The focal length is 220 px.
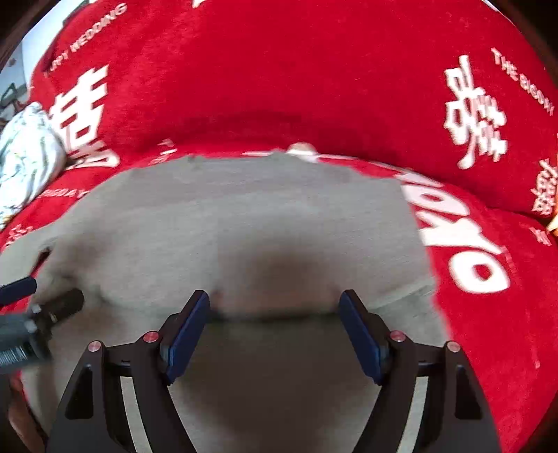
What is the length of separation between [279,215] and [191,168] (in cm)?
16.3

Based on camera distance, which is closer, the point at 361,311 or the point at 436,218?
the point at 361,311

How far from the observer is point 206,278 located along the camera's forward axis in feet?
0.494

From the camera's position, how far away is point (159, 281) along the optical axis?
148 mm

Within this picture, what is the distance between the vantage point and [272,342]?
11.8 cm

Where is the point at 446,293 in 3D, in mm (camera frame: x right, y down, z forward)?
(150, 49, 138)

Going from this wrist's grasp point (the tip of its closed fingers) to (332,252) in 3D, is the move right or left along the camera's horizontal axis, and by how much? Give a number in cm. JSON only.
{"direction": "right", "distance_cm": 4.5}

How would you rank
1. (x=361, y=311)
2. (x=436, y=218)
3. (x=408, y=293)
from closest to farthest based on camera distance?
(x=361, y=311), (x=408, y=293), (x=436, y=218)

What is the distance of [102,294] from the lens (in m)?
0.135

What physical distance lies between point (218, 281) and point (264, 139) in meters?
0.249

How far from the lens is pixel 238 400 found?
0.094 m

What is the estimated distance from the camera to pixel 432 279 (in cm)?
12.2

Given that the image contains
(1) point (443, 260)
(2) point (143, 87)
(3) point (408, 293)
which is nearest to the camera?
(3) point (408, 293)

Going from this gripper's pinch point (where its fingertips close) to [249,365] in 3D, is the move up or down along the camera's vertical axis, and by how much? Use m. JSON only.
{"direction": "down", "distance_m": 0.038}

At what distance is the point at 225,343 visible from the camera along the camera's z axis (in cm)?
11.8

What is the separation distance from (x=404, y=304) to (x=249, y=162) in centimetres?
25.1

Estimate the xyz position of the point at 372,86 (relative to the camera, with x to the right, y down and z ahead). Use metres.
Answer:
(0.132, -0.203, 0.211)

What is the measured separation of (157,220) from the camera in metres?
0.198

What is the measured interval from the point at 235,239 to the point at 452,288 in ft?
0.664

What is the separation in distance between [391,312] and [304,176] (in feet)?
0.578

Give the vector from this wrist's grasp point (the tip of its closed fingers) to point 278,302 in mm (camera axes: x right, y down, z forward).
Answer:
(2, 6, 7)

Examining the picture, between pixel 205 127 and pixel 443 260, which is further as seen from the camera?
pixel 205 127

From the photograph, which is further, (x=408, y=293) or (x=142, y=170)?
(x=142, y=170)

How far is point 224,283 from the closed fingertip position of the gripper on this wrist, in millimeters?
41

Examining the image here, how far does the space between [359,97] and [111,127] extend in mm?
455

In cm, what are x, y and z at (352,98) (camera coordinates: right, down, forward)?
(10.5, -18.6, 22.7)

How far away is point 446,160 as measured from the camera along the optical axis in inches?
9.83
